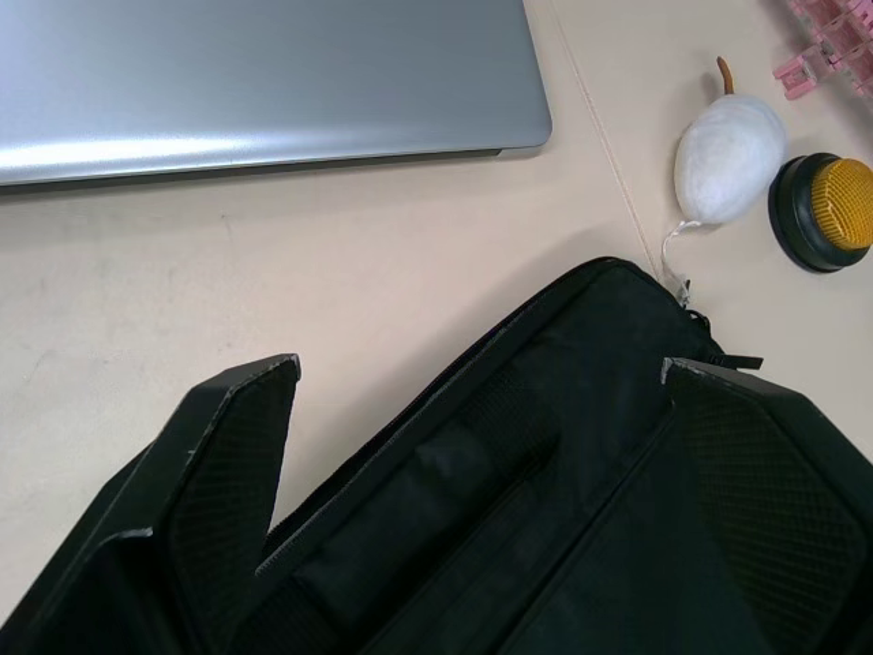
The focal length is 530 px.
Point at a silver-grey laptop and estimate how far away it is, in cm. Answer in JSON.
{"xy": [119, 88], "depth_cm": 20.7}
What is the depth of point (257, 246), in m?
0.240
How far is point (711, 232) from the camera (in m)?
0.347
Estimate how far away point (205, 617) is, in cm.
6.5
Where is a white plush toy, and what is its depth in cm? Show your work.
Pixel: (731, 149)
Edge pixels: (676, 157), (760, 195)
Size in the image = sqrt((760 - 676)**2 + (195 - 157)**2) = 92 px
True size ~ 5.7 cm
Depth = focal length * true size / size in the image = 530 * 5.7 / 92 = 32.8 cm
